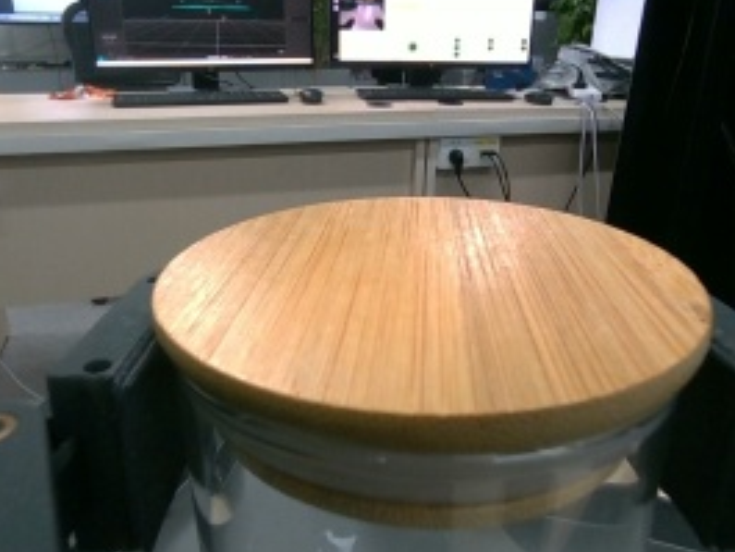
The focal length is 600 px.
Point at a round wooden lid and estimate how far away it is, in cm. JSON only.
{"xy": [453, 325], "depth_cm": 7.0}
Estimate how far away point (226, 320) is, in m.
0.07
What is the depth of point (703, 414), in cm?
7.8
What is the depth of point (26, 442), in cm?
6.3
